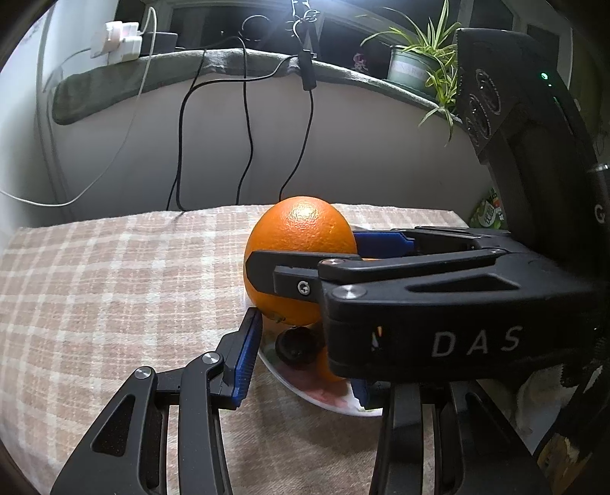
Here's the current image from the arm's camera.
Query: Need depth of the point at x=286, y=57 from the camera.
Result: About 0.262 m.
Query: Find which of the point at x=179, y=374 and the point at x=315, y=373 lies farther from the camera.
Result: The point at x=315, y=373.
Query: Range to the point at x=323, y=120?
Result: About 0.356 m.
Query: Judging by depth only, is the point at x=257, y=435 nearer to the viewer than the point at x=126, y=156? True or false?
Result: True.
Query: Give the depth of the point at x=320, y=206 relative to the camera.
Result: About 0.121 m.
